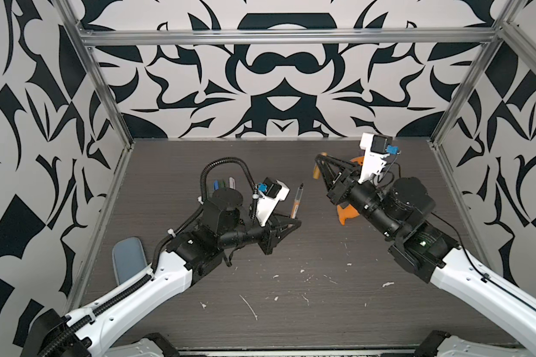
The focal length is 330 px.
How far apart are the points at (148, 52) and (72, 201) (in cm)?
50.6
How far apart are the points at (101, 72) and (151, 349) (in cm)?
86.6
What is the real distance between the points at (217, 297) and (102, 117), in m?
0.758
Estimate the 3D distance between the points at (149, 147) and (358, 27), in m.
0.842
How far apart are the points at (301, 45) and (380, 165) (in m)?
0.577
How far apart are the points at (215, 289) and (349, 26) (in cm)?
84.6
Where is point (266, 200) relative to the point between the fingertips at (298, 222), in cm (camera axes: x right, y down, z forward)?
-7.1, -5.5, -8.7
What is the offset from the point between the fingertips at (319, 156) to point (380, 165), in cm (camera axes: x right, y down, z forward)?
9.7, 2.0, -7.9
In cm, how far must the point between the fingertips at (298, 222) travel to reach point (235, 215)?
19.0
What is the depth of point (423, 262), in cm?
52.1
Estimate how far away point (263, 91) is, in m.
1.136
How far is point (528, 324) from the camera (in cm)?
43.1
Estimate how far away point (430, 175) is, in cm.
115.4
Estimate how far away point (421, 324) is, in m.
0.829
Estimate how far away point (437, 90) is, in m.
1.137
